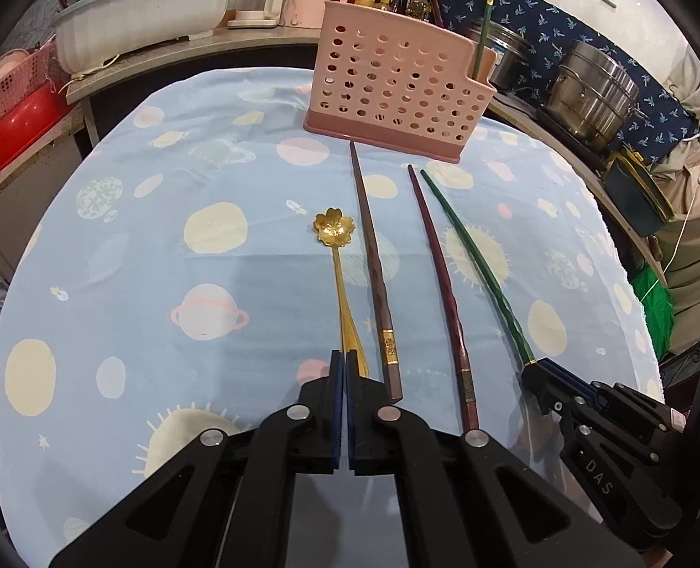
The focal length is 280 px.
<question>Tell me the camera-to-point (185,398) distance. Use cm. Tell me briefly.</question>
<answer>Its depth is about 11.3 centimeters.</answer>
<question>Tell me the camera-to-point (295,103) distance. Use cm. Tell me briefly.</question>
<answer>Its depth is about 28.2 centimeters.</answer>
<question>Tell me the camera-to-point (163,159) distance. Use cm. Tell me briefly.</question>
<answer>Its depth is about 20.0 centimeters.</answer>
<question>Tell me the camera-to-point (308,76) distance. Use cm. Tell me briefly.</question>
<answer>Its depth is about 32.2 centimeters.</answer>
